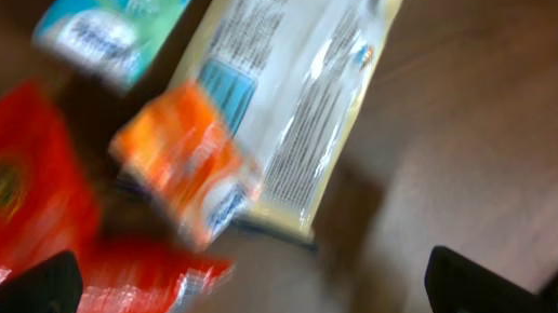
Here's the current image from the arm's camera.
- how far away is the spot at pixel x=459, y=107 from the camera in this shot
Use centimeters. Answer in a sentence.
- That's 34.4 cm.
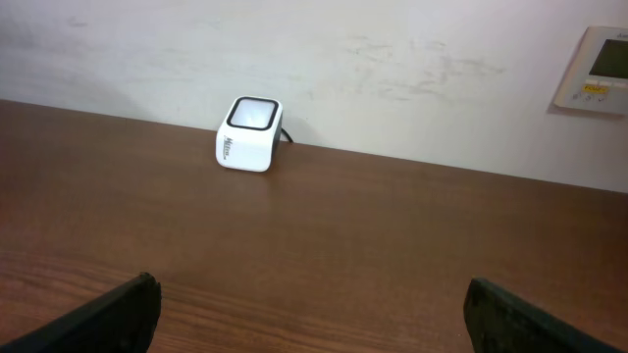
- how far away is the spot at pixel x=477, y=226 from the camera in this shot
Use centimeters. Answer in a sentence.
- That's 44.1 cm.
